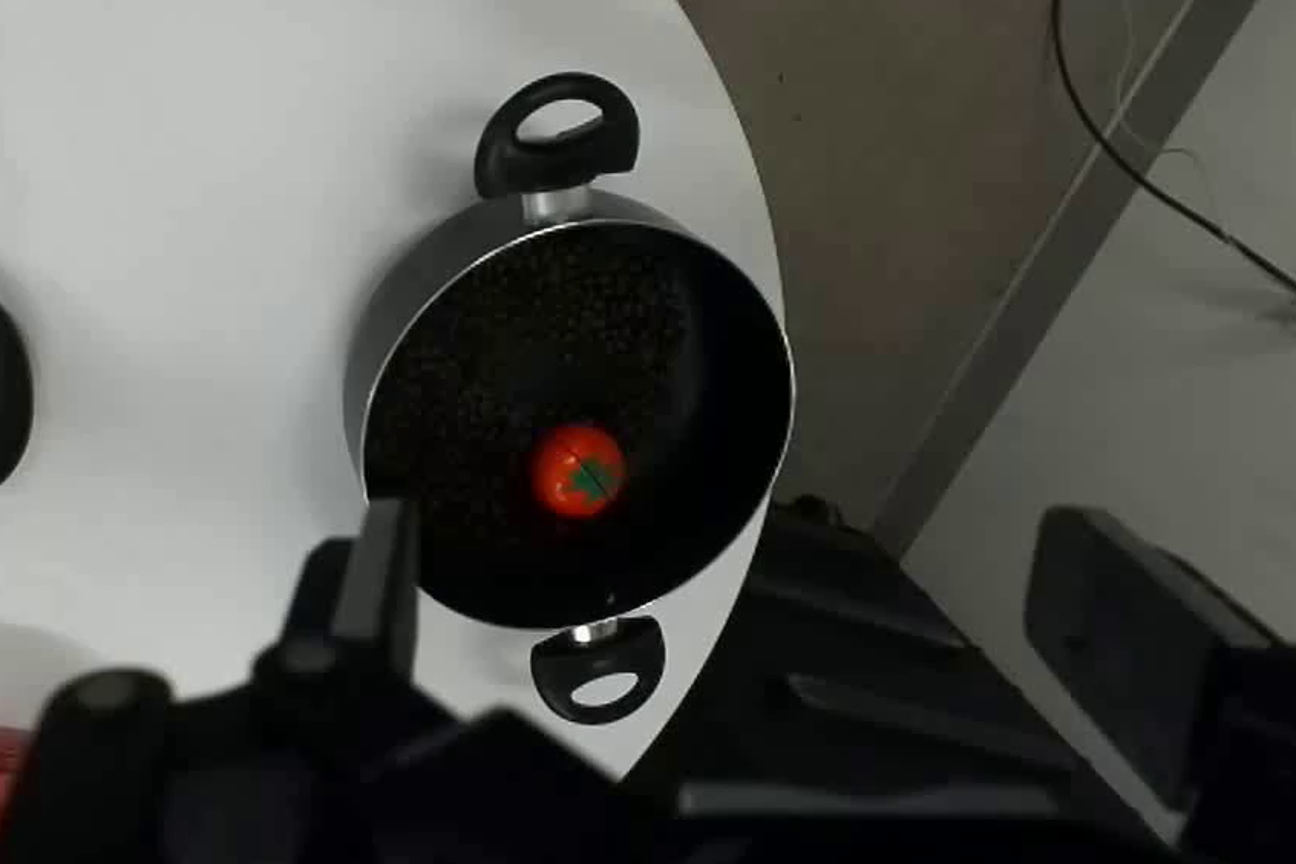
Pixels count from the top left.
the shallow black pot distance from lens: 0.701 metres.
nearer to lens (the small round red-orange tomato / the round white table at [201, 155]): The round white table.
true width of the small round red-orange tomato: 0.059 metres.
